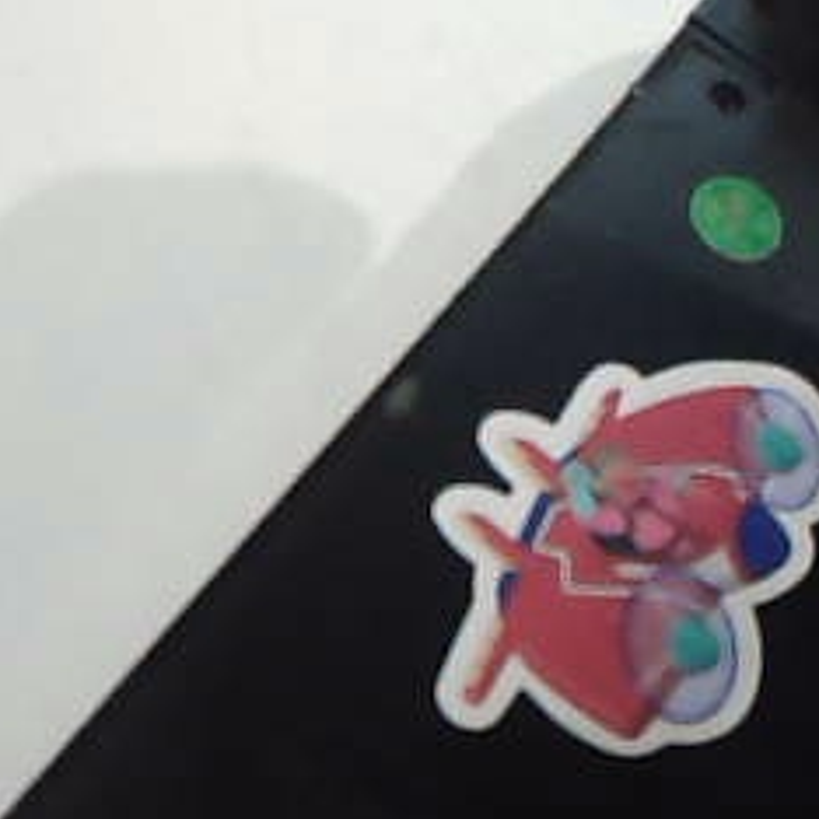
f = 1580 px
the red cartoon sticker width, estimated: 3.3cm
